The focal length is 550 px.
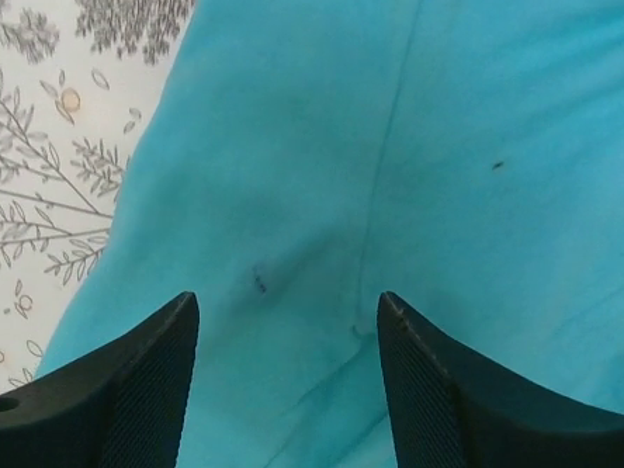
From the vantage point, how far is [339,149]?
0.178 m

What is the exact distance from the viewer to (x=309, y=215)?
182 millimetres

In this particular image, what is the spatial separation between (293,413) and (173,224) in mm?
80

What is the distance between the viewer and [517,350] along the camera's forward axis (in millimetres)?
182

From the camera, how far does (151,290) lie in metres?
0.197

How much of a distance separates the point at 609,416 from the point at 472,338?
11.0cm

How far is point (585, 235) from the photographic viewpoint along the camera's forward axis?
6.89 inches

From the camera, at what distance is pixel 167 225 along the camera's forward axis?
0.189 m

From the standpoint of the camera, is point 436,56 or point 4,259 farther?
point 4,259

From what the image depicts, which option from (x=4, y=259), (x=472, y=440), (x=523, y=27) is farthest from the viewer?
(x=4, y=259)

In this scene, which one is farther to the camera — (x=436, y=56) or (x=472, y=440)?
(x=436, y=56)

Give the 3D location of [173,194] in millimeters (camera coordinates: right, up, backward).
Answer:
(-47, 13, -186)

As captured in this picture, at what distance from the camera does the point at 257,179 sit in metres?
0.182

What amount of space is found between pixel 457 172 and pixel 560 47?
48 millimetres

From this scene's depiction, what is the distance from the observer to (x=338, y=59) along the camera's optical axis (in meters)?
0.174

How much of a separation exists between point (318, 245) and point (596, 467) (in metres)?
0.138

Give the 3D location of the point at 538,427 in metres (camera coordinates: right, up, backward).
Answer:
(0.025, -0.021, -0.061)

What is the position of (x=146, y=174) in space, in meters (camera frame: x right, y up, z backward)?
(-0.056, 0.020, -0.185)

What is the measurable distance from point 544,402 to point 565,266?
0.364 feet

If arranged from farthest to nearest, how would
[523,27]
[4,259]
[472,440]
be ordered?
[4,259] → [523,27] → [472,440]

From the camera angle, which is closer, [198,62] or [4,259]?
[198,62]

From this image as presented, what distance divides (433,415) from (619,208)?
0.378 feet

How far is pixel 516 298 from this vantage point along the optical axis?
0.179m
